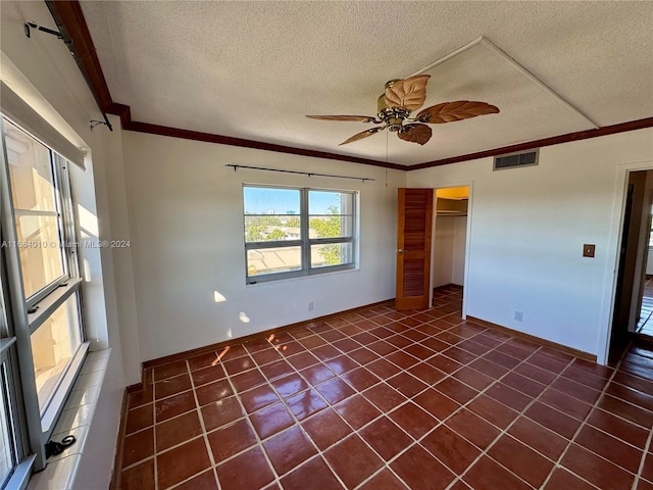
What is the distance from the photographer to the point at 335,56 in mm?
1470

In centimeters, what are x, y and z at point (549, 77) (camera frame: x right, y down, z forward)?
(138, -104, 168)

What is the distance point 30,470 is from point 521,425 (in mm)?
2593

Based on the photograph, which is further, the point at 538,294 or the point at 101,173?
the point at 538,294

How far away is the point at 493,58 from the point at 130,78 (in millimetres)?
2159

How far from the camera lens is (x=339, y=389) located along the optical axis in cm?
230

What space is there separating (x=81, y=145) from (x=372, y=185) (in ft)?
11.0

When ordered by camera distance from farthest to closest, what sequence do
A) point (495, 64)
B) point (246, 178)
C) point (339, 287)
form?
point (339, 287) → point (246, 178) → point (495, 64)

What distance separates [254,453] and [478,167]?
153 inches

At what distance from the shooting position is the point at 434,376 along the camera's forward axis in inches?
97.0

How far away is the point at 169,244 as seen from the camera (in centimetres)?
265

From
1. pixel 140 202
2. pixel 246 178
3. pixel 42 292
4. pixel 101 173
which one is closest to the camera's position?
pixel 42 292

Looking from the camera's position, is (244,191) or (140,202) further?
(244,191)

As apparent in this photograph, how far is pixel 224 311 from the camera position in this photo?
3.01m

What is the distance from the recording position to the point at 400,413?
2.00 metres

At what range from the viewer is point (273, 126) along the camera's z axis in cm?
254

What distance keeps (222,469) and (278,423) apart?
0.43 metres

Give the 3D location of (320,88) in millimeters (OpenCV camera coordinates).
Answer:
(-38, -1055, 1820)

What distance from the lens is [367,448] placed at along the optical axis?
5.61 feet

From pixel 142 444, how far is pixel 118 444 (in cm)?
13

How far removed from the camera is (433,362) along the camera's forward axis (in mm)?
2688

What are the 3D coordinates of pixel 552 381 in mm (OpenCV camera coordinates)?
(2007, 1210, 2400)
